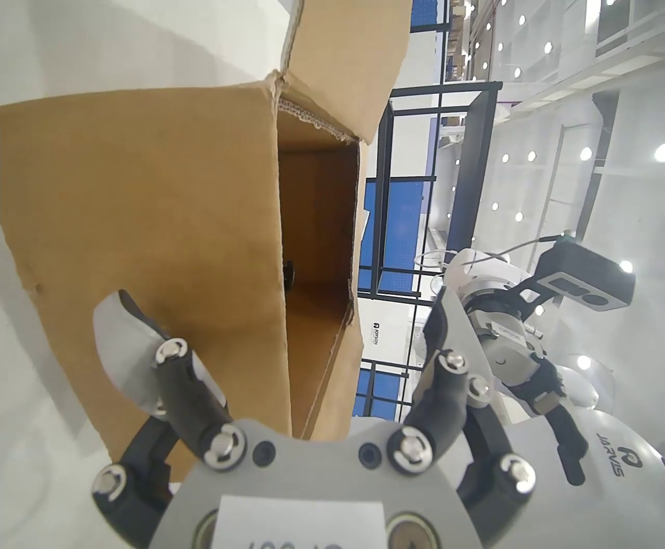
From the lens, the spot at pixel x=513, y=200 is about 5142 mm away.
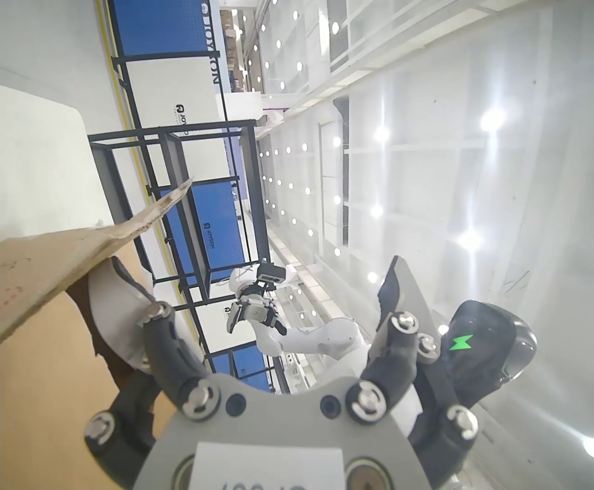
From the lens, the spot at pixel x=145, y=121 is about 2495 mm away.
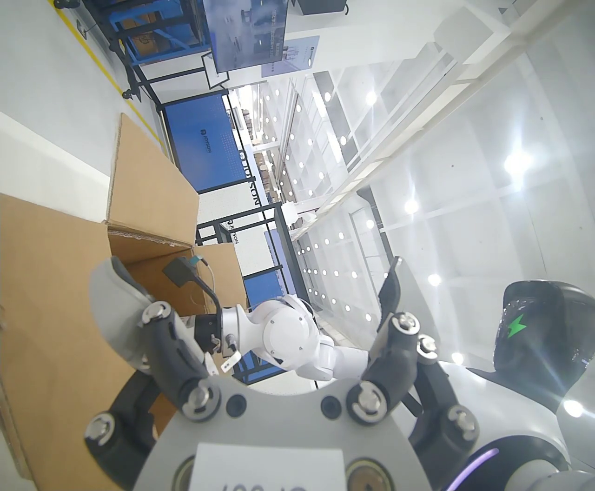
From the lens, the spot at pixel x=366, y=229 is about 6007 mm away.
